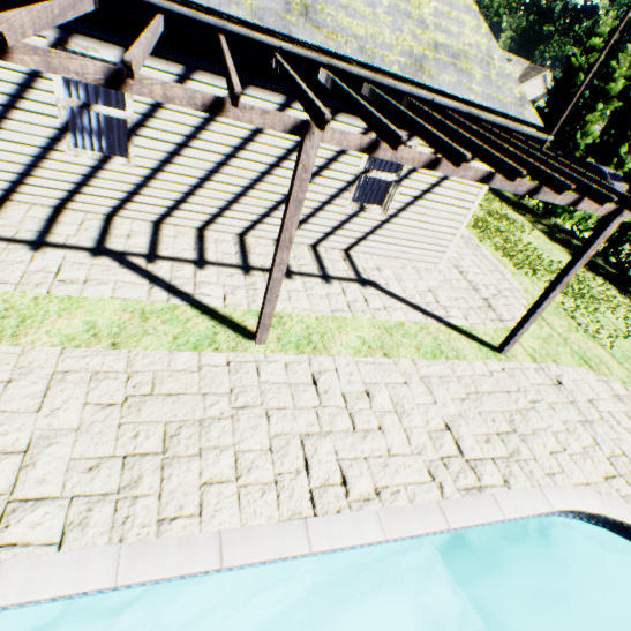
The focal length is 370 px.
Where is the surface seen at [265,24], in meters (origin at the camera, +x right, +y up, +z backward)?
(-0.70, 4.14, -5.53)

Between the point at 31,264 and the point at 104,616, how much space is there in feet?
15.2

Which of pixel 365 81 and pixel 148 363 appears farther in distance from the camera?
pixel 365 81

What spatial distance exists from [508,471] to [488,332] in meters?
3.38

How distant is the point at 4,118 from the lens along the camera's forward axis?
5.78 meters

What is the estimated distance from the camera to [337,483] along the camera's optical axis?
4.12 meters

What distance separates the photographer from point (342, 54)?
5.93 meters

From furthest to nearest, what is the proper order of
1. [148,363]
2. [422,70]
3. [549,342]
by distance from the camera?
[549,342]
[422,70]
[148,363]

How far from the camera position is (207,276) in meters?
6.43

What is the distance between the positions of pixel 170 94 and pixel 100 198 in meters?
4.30

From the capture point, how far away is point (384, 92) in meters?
6.65

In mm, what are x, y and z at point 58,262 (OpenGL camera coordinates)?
(-3854, 775, -5675)

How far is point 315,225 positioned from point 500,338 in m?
4.56

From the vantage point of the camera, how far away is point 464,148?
203 inches

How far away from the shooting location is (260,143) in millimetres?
6759

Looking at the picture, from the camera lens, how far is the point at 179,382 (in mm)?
4601

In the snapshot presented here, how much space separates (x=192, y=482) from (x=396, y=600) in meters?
4.52

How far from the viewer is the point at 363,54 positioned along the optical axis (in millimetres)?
6089

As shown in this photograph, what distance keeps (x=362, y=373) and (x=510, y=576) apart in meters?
4.79

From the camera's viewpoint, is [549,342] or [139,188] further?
[549,342]

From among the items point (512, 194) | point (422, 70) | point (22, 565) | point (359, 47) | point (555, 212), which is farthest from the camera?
point (512, 194)

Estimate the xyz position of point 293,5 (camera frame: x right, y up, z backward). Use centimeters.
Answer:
(-32, 461, -577)

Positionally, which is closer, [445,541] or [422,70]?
[445,541]
